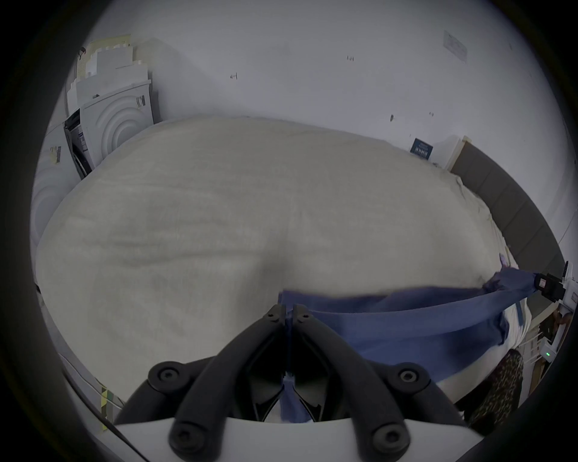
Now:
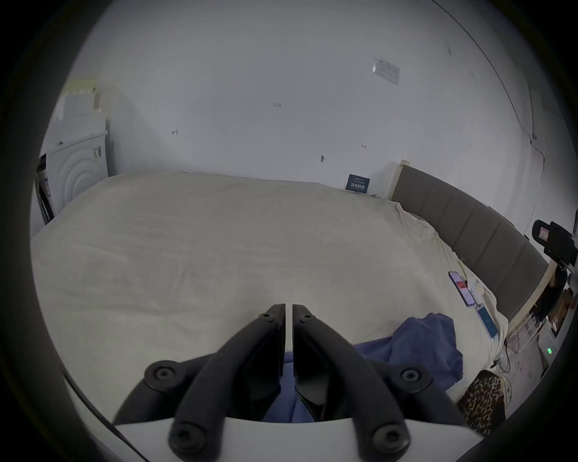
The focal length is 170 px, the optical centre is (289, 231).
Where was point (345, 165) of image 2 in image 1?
[412, 129]
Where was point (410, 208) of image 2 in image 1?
[469, 185]
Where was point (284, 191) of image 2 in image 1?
[360, 143]
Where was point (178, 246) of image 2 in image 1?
[280, 183]
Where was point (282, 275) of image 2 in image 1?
[393, 222]
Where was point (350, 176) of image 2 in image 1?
[416, 140]
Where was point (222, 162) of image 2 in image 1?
[288, 109]
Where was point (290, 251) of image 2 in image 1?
[391, 201]
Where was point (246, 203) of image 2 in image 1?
[332, 149]
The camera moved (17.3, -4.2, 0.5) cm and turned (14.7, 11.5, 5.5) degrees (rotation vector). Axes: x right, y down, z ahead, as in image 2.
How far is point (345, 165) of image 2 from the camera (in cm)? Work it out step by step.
Same point in image 1: (412, 129)
Lens distortion: too large to triangulate
Depth by eye ≈ 106.5 cm
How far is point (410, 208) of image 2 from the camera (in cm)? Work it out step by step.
Same point in image 1: (469, 185)
Lens distortion: too large to triangulate
Depth by eye ≈ 90.3 cm
